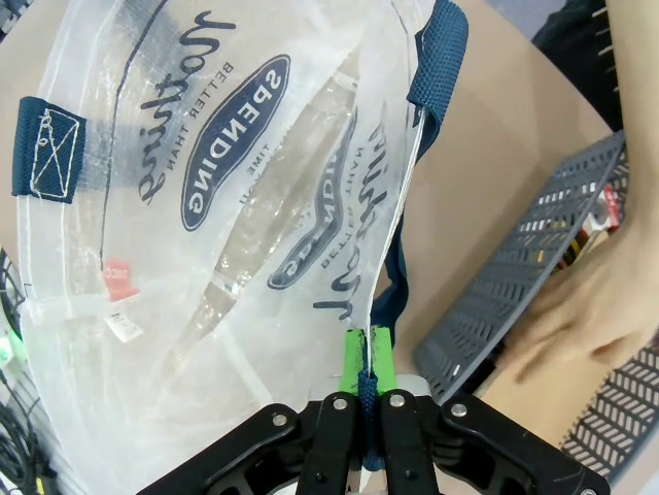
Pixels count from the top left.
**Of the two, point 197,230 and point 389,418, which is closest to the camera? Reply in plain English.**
point 389,418

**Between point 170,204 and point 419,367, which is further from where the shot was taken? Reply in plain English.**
The more distant is point 419,367.

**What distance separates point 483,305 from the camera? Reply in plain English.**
That's 29.2cm.

